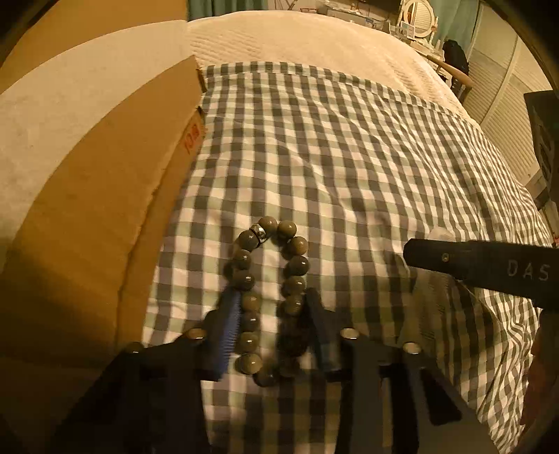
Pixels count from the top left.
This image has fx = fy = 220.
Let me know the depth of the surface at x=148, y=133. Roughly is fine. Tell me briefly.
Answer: Approximately 7cm.
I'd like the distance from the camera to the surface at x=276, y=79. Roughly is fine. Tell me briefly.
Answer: Close to 20cm.
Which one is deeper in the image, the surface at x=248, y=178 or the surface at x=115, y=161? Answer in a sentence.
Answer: The surface at x=248, y=178, it's more distant.
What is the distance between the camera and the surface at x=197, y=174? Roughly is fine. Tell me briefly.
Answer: Roughly 14cm from the viewpoint.
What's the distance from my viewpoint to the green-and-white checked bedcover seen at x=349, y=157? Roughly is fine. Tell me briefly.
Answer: Close to 16cm.
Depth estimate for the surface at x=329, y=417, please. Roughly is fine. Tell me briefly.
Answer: Looks like 8cm.
